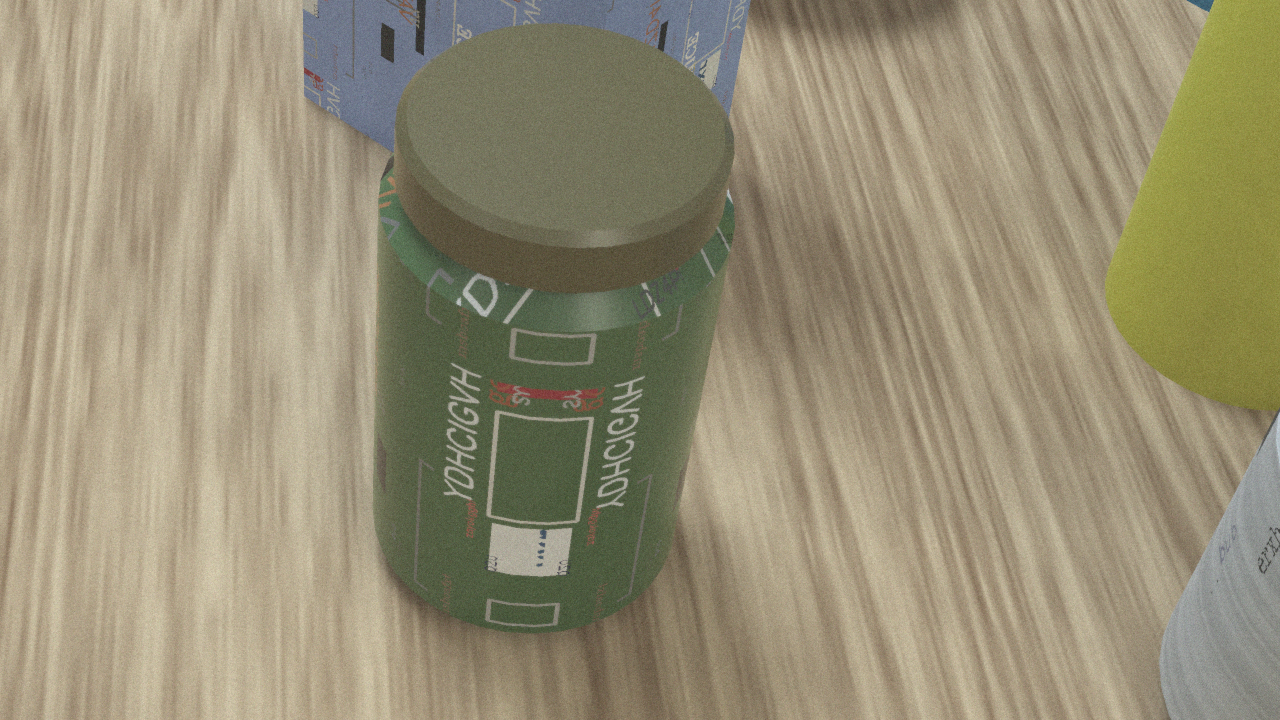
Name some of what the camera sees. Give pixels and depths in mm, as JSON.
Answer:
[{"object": "jar", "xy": [544, 320], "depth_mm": 346}]

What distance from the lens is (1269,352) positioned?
47.6 cm

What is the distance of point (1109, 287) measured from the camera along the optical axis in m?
0.51

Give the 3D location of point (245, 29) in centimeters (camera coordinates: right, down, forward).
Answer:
(-11.1, -9.3, 54.9)

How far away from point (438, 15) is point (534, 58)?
11.8 cm

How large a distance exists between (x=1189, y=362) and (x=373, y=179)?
21.3 centimetres

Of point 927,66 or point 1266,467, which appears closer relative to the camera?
point 1266,467

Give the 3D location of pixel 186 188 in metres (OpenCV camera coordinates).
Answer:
(-0.116, -0.044, 0.503)

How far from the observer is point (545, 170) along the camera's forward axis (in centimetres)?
34.5

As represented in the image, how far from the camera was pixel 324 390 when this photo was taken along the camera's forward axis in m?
0.46

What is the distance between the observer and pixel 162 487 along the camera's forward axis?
0.44 meters

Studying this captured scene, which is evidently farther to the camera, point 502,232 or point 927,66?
point 927,66

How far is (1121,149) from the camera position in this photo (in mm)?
556

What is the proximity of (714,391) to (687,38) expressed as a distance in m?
0.09

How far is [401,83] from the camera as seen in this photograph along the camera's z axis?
1.643 ft

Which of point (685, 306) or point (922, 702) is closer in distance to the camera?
point (685, 306)

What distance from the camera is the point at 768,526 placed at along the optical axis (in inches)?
17.62

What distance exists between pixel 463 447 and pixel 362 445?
8.3 cm
